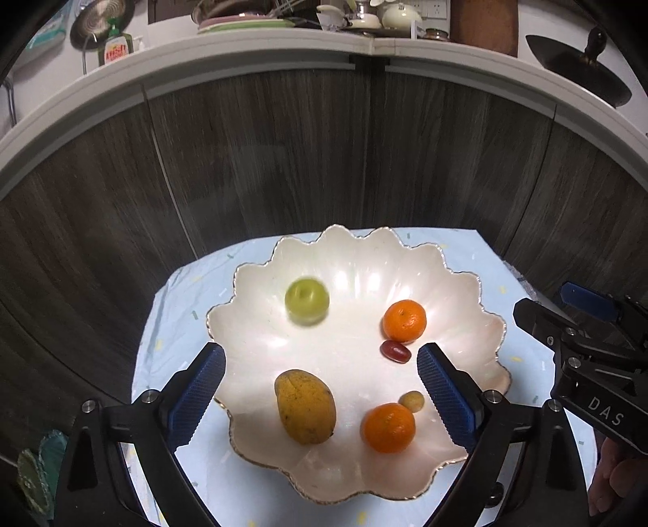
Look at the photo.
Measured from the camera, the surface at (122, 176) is 24.3 cm away.
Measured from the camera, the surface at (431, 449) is 15.6 cm away.
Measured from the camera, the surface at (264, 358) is 24.0 cm away.
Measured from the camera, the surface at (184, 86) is 22.8 cm away.
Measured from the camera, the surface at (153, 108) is 21.9 cm away.
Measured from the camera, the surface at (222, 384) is 17.9 cm away.
